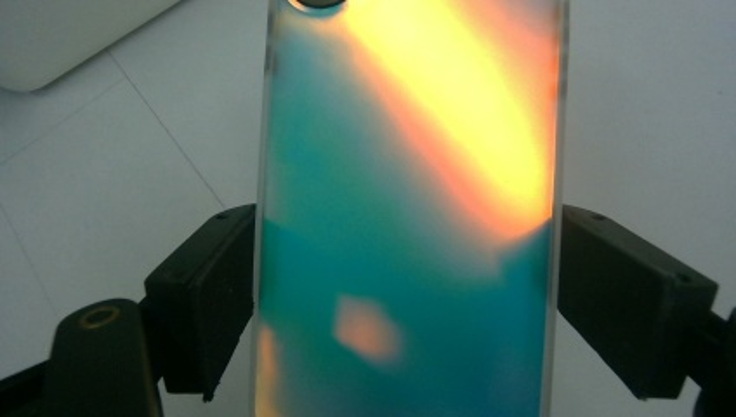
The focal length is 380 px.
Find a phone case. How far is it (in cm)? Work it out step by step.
Pixel: (405, 315)
Endpoints: (261, 204), (554, 212)
Span in pixels = √((554 - 261)² + (212 - 204)²) = 293 px
Actual span ≈ 6.2 cm
Depth = focal length · actual span / span in pixels = 380 · 6.2 / 293 = 8.0 cm
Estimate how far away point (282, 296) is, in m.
0.080
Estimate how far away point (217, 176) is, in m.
0.192
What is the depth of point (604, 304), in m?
0.074
